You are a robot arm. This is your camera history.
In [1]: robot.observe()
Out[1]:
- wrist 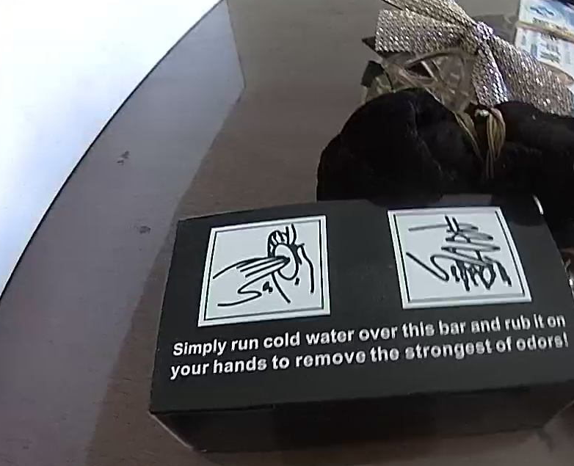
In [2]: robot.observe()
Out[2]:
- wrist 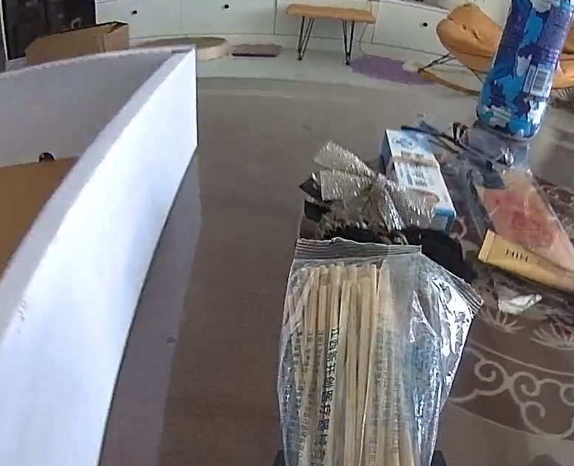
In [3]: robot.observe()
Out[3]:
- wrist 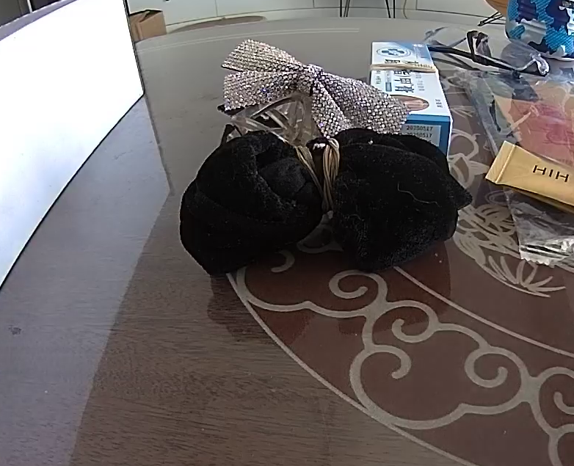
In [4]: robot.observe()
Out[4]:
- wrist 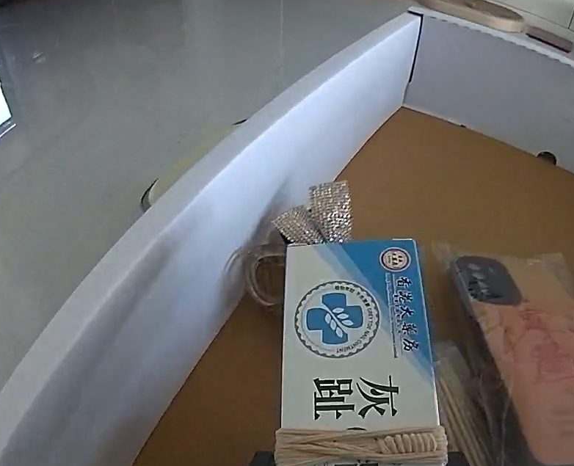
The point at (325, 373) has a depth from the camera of 117 mm.
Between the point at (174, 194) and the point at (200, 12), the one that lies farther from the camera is the point at (200, 12).
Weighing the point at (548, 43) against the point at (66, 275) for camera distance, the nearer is the point at (66, 275).
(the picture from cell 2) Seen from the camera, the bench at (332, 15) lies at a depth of 2325 mm.
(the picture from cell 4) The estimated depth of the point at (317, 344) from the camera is 123 mm.
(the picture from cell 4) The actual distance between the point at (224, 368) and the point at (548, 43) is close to 2627 mm.
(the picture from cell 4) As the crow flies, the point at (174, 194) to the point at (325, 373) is 100 mm.
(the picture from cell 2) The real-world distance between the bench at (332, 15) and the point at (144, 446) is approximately 2534 mm.
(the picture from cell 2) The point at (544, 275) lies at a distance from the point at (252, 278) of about 196 mm.
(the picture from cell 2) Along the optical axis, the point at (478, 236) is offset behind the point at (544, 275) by 61 mm.
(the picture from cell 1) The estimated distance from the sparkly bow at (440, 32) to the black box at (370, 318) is 127 mm.
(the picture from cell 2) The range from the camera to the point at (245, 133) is 458 mm.
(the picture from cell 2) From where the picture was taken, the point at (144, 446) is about 189 mm away.
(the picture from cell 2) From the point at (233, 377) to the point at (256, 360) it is 16 mm.
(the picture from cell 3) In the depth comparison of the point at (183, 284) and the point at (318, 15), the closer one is the point at (183, 284).
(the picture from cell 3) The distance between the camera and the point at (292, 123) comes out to 186 mm.
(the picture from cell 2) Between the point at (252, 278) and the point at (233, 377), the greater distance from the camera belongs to the point at (252, 278).
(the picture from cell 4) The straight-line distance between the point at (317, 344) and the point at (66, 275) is 1110 mm.
